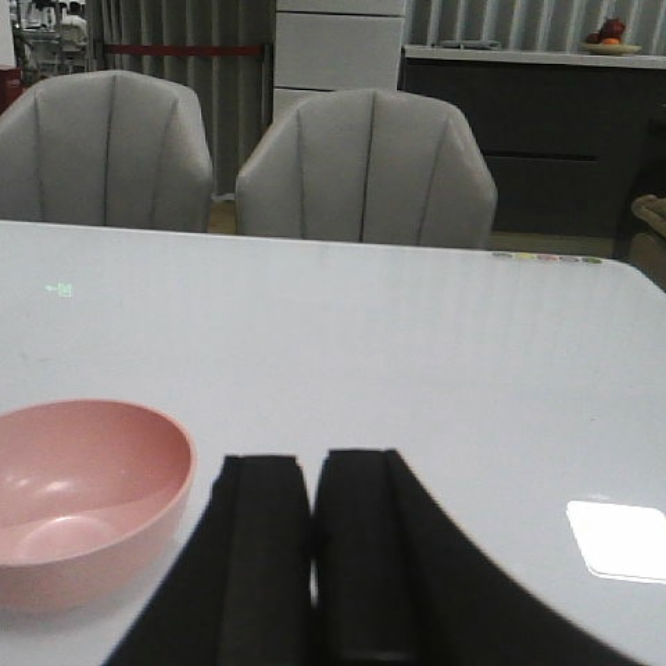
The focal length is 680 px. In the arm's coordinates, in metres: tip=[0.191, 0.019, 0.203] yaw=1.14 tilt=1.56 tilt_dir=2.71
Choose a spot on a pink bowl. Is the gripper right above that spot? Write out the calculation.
Pink bowl: at (49, 493)
Spot straight below the gripper: below the picture
Gap right in the picture ≈ -0.144 m
Gap up in the picture ≈ 0.225 m
Picture right, in the arm's axes = (cos(yaw), sin(yaw)) = (cos(1.14), sin(1.14)) = (0.418, 0.909)
Picture up, in the arm's axes = (-sin(yaw), cos(yaw)) = (-0.909, 0.418)
Move = gap right × picture right + gap up × picture up = -0.144 × (0.418, 0.909) + 0.225 × (-0.909, 0.418) = (-0.265, -0.037) m
Target = tip + move = (0.191, 0.019) + (-0.265, -0.037) = (-0.074, -0.018) m
Distance to move = √((-0.265)² + (-0.037)²) = 0.268 m
Lined up (within 0.02 m)? 0.268 ≥ 0.02, so no
